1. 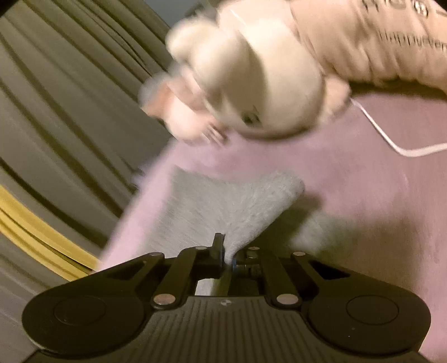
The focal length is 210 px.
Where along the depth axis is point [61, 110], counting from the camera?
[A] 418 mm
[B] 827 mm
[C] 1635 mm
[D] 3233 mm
B
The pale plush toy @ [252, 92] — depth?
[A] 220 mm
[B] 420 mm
A
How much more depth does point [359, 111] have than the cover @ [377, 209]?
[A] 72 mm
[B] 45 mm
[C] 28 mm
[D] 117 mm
A
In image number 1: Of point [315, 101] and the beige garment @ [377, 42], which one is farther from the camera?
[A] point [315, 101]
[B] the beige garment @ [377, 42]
A
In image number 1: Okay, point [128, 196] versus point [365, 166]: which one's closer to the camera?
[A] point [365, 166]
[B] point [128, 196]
A
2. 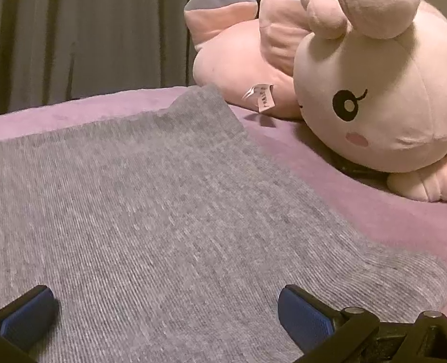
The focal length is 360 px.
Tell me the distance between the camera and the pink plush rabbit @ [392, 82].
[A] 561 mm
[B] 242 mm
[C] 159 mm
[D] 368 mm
B
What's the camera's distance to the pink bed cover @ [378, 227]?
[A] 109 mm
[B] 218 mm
B
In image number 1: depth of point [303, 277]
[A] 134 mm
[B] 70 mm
B
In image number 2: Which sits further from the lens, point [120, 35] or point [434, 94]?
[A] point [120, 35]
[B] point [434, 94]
A
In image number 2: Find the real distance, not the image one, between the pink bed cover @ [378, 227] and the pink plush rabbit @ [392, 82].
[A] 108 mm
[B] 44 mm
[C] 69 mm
A
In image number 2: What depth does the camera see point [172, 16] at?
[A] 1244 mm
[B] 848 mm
A
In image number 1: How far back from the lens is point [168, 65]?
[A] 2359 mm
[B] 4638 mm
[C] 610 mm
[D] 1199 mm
D
